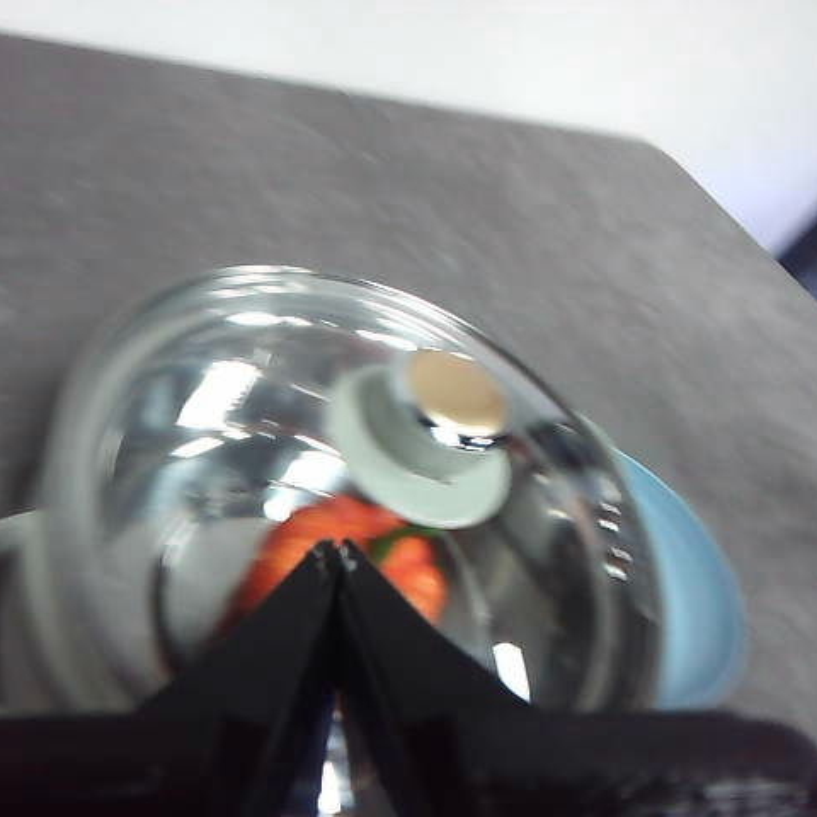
Right now, the pumpkin located at 416,577 is 19.6 cm from the gripper tips.
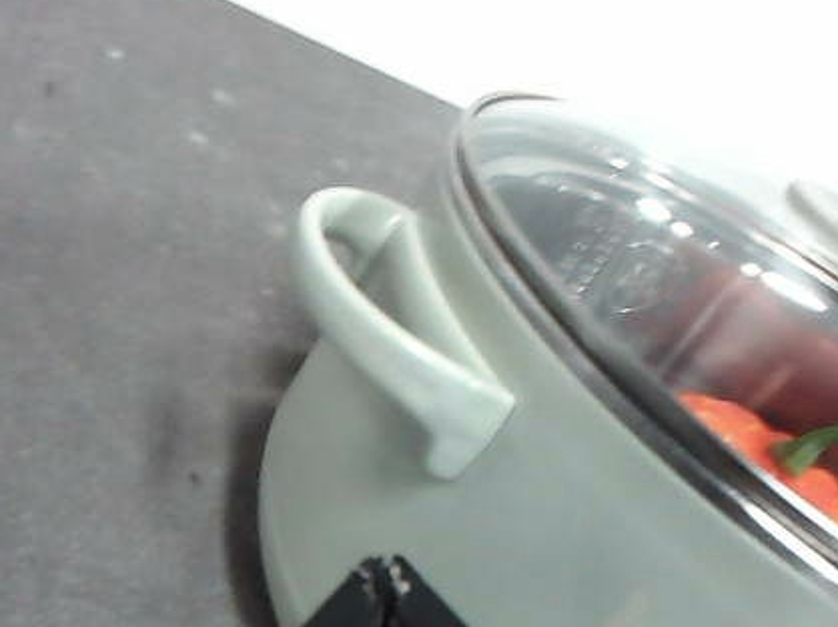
Right now, the steamer located at 570,561 is 6.3 cm from the gripper tips.
